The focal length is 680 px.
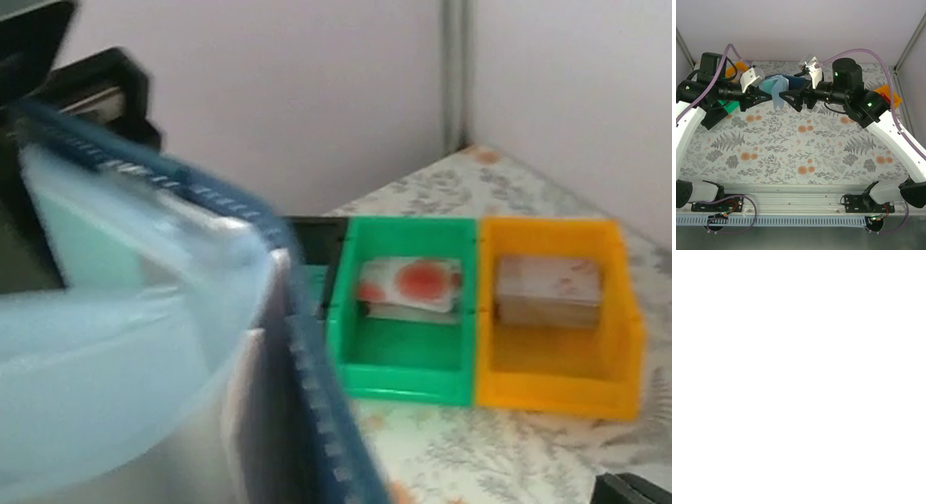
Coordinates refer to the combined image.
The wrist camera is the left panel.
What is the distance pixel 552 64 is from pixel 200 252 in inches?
27.96

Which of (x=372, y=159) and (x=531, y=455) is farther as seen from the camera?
(x=372, y=159)

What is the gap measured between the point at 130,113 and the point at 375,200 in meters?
0.650

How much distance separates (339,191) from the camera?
2.860ft

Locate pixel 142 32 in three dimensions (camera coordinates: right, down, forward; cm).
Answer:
(-18.4, -20.7, 63.0)

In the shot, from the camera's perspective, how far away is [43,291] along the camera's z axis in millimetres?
136

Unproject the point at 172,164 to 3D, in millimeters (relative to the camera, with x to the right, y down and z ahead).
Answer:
(-27, -14, 108)

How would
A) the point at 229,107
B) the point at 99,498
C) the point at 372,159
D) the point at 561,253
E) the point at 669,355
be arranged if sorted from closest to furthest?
the point at 99,498, the point at 669,355, the point at 561,253, the point at 229,107, the point at 372,159

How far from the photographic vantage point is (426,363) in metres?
0.632

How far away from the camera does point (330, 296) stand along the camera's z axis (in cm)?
59.7

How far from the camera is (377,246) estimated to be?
686 millimetres

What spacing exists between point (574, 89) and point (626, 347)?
0.981ft

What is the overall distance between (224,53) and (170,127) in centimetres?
9.3

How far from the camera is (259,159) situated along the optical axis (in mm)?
779

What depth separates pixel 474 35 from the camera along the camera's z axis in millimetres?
823

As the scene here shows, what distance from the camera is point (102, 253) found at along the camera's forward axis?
119mm

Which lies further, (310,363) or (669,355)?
(669,355)
